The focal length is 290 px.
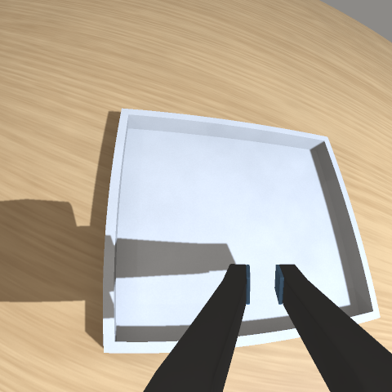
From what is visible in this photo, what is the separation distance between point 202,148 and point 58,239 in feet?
0.37

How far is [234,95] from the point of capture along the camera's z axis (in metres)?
0.25

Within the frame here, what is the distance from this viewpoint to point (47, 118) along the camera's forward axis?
193 millimetres

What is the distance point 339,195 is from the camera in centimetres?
19.8

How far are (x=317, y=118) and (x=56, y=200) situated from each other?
0.785 ft

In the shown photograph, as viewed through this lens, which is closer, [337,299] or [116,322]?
[116,322]

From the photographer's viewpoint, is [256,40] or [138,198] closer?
[138,198]

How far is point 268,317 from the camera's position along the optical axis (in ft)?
0.50

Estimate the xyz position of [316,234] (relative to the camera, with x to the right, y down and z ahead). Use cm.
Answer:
(8.4, 2.7, 18.9)

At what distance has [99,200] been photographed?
0.565 feet

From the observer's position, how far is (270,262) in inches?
6.75

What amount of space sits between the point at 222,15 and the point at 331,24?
0.25m

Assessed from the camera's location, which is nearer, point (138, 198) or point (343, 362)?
point (343, 362)

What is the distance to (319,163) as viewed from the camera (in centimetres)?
22.4

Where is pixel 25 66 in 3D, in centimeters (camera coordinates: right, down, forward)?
(-15.9, -11.6, 21.6)

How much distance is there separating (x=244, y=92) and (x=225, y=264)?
164 mm

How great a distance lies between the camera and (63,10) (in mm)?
274

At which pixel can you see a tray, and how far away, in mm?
(218, 220), 179 mm
